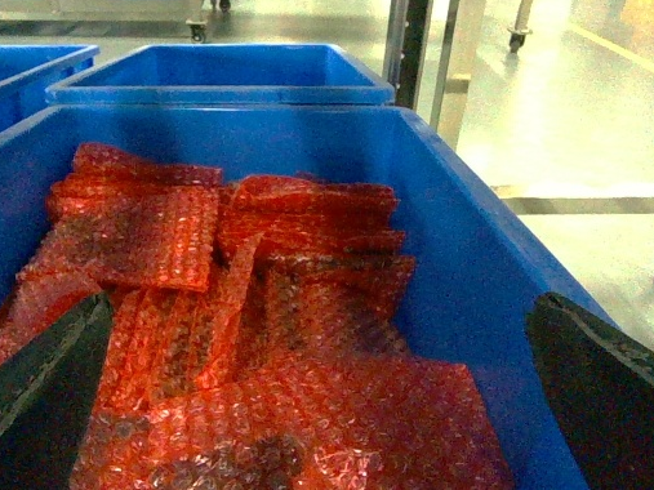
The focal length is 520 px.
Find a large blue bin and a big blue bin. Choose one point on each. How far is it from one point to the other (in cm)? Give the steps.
Large blue bin: pixel (159, 74), depth ~ 93.0 cm
Big blue bin: pixel (485, 261), depth ~ 26.9 cm
Offset in the image plane ~ 39.8 cm
Depth offset = 93.0 - 26.9 = 66.1 cm
Total distance = sqrt(offset in the image plane**2 + depth offset**2) = sqrt(39.8**2 + 66.1**2) = 77.2 cm
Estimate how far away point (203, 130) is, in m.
0.507
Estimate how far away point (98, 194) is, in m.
0.451
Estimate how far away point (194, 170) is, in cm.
48.1
